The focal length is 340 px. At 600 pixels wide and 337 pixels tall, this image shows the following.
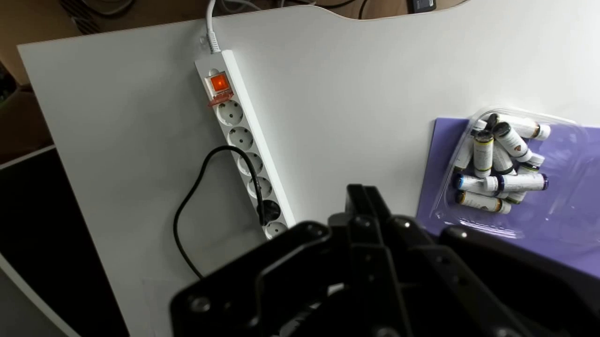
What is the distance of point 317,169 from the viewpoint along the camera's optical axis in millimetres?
573

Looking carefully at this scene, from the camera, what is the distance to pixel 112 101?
573 millimetres

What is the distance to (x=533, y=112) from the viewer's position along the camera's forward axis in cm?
50.0

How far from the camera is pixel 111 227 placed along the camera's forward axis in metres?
0.68

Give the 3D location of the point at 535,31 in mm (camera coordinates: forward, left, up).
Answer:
(464, -314, 187)

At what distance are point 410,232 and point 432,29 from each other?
1.443 ft

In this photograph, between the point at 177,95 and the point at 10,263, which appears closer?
the point at 177,95

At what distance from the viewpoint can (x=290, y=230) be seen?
0.12 m

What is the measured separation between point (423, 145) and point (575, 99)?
21.3 cm

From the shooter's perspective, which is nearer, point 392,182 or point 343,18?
point 343,18

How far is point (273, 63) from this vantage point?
517 mm

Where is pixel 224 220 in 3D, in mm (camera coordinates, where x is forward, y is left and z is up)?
(632, 143, -93)

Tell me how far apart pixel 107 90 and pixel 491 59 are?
59.4cm

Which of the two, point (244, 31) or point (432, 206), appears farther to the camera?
point (432, 206)

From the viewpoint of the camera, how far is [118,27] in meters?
1.29

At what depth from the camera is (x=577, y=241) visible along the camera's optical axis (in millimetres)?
560

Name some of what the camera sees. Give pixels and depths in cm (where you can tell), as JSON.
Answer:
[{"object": "long white plastic extension cord", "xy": [251, 141]}, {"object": "white worktop", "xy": [337, 94], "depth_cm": 52.3}]

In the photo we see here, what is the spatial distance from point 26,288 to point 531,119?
1390mm
